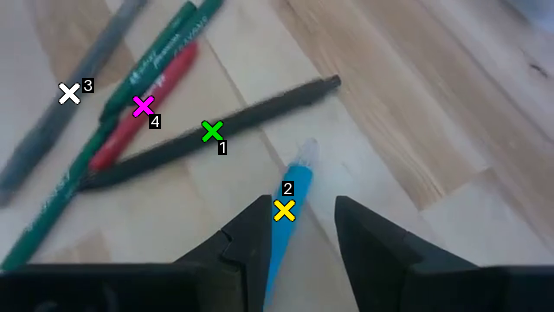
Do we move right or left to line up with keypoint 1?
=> left
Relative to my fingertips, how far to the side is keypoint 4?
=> 8.4cm left
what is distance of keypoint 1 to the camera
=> 14.4cm
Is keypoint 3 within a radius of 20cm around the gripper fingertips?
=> yes
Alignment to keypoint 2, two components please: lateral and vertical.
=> 0.8cm left and 1.1cm down
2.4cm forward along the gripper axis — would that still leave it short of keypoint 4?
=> yes
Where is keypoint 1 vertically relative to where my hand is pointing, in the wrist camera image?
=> 1.8cm up
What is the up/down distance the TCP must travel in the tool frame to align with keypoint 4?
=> 2.9cm up
